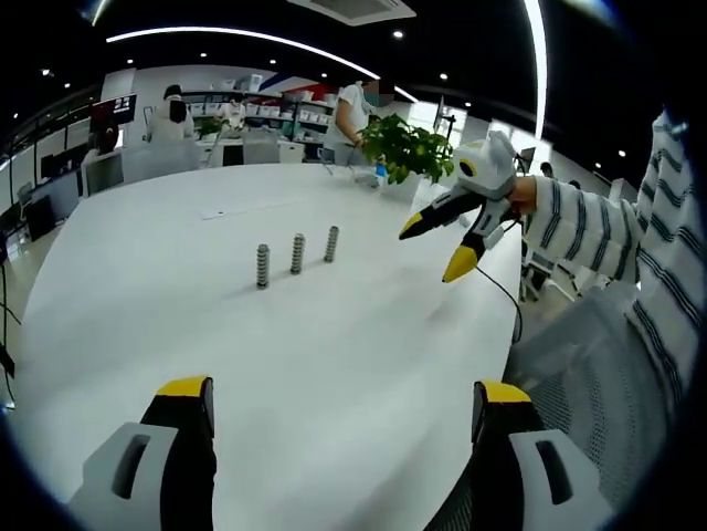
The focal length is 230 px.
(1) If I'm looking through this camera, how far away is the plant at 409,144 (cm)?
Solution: Depth: 70.7cm.
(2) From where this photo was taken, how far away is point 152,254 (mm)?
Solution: Close to 286mm.
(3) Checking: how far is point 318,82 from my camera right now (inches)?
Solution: About 184.6in.
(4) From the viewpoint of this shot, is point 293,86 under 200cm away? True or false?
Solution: False
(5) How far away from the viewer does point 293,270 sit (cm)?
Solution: The camera is 32.6cm from point 293,270.
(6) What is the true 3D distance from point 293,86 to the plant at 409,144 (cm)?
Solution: Just about 618.9cm.
